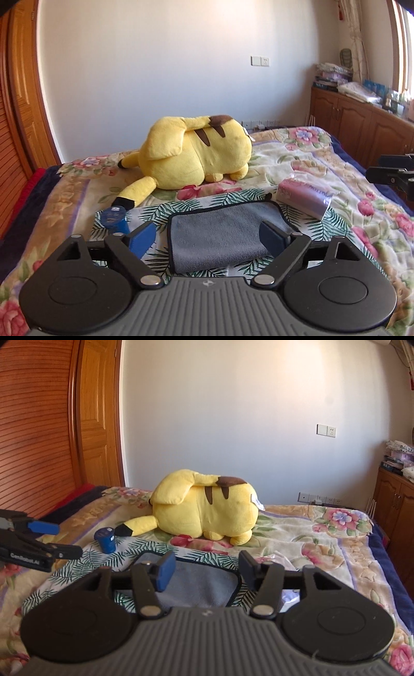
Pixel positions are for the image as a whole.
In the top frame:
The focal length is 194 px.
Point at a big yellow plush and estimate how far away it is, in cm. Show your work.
Position in the image: (194, 157)
Endpoints: (167, 116), (186, 186)
Apparent size = √((186 − 167)² + (186 − 116)²) = 73 px
Real size ≈ 22.6 cm
Depth = focal length × real size / apparent size = 194 × 22.6 / 73 = 60.1 cm
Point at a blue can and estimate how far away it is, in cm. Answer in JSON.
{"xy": [115, 220], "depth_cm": 38.6}
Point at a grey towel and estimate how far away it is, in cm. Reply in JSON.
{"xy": [220, 233], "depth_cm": 41.9}
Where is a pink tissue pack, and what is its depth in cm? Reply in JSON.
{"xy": [304, 200], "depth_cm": 45.2}
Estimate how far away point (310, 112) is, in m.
1.64
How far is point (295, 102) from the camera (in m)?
1.58
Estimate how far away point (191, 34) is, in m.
1.15
